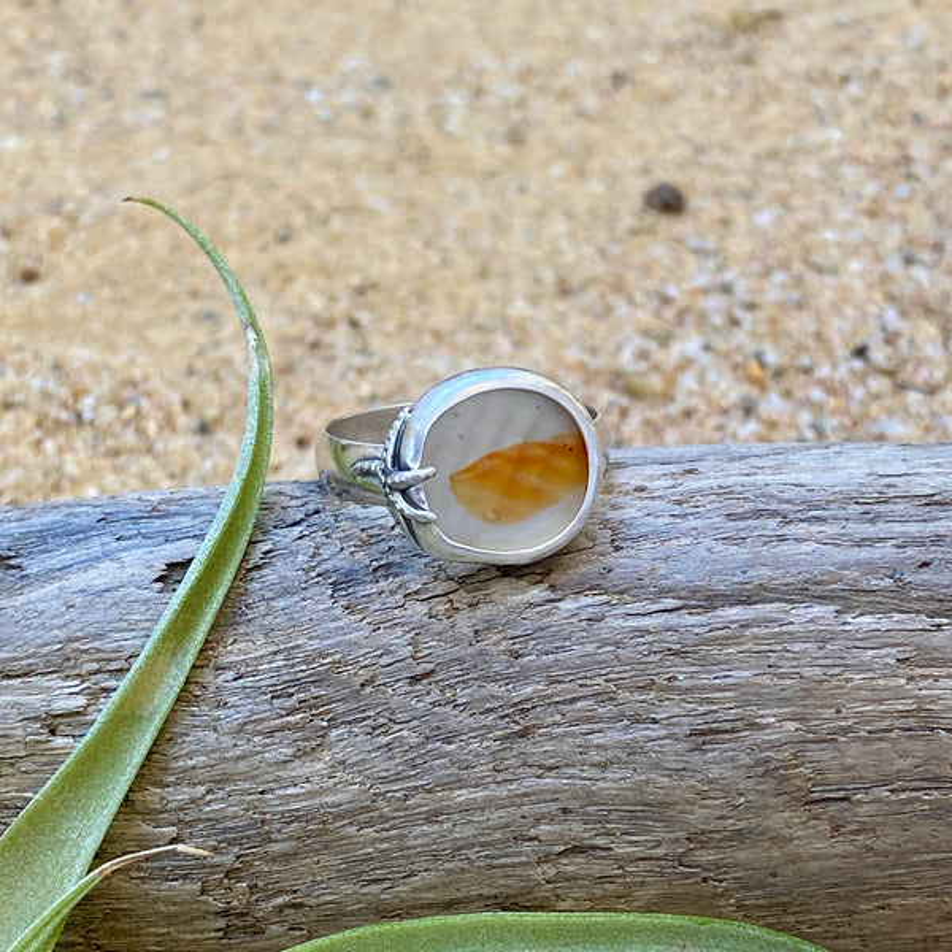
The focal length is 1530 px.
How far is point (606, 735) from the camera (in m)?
0.12
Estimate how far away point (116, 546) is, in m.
0.13
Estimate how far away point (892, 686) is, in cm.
11.8
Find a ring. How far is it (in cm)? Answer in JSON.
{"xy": [478, 465], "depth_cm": 12.0}
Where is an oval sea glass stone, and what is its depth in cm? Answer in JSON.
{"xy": [505, 470], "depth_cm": 12.1}
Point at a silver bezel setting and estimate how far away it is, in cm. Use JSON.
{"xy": [416, 475], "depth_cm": 11.7}
